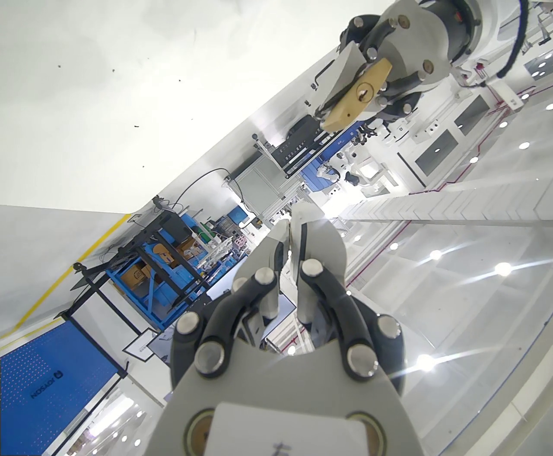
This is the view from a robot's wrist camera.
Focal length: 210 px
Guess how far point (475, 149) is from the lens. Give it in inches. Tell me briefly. Relative to the camera, point (475, 149) sits at a depth of 201.4 inches.
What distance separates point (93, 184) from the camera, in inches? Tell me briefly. The distance from the camera to point (93, 184) is 13.3 inches.
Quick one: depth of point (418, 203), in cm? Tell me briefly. Point (418, 203) sits 467.5 centimeters from the camera.
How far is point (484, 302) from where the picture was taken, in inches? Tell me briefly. The camera sees point (484, 302) at a depth of 96.5 inches.
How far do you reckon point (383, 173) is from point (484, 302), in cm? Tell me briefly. Between point (383, 173) and point (484, 302), the distance is 429.6 centimeters.
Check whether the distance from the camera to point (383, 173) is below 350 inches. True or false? true
